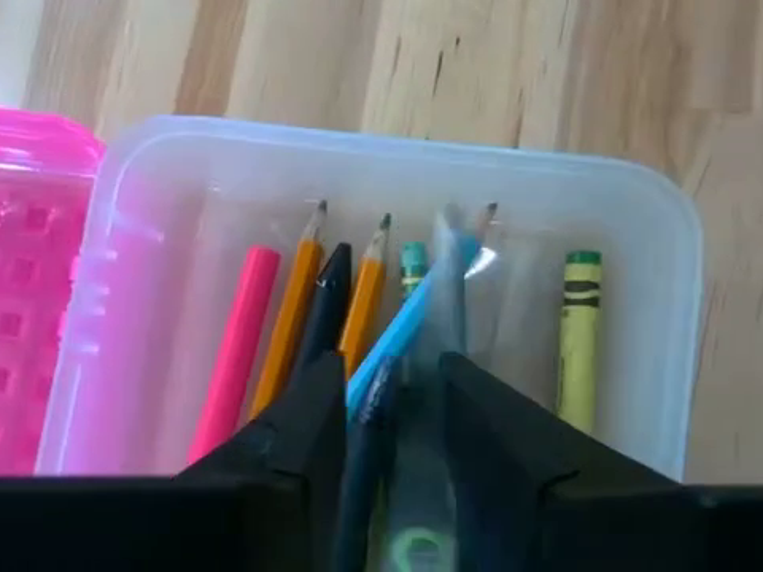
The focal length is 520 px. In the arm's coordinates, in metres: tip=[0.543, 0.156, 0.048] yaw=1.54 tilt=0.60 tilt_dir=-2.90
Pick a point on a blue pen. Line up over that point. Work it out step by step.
Blue pen: pixel (407, 323)
Where the gripper would land: (406, 384)
Error right in the image ≈ 0.002 m
Error up in the image ≈ 0.015 m
Image right, in the arm's axes = (cos(yaw), sin(yaw)) = (cos(1.54), sin(1.54)) = (0.031, 1.000)
Image up, in the arm's axes = (-sin(yaw), cos(yaw)) = (-1.000, 0.031)
Move = error right × image right + error up × image up = 0.002 × (0.031, 1.000) + 0.015 × (-1.000, 0.031) = (-0.015, 0.002) m
Target = tip + move = (0.543, 0.156) + (-0.015, 0.002) = (0.528, 0.158) m
Length of the move = √((-0.015)² + 0.002²) = 0.015 m
Already lined up (within 0.02 m)? 0.015 < 0.02, so yes
